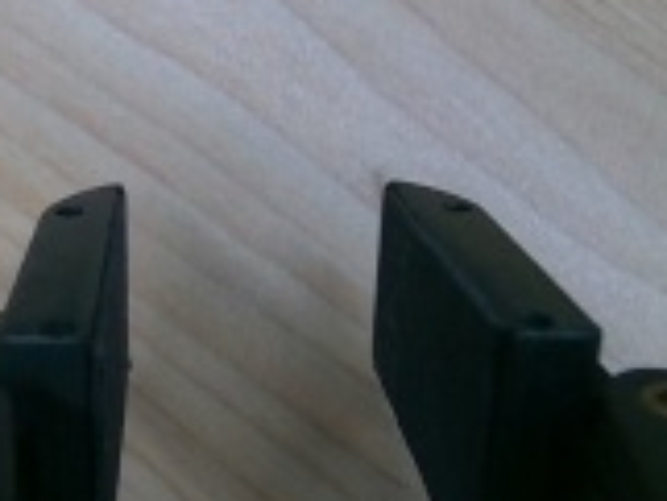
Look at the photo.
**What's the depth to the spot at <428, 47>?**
Approximately 13.0 cm.

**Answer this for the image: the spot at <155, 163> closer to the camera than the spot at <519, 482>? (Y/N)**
N

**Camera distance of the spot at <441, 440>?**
Looks like 8.2 cm.

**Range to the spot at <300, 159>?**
About 12.3 cm from the camera.

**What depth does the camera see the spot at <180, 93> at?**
12.2 cm.

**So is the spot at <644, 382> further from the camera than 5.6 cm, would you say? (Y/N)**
Y

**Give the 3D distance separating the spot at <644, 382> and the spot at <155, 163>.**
Approximately 6.9 cm.

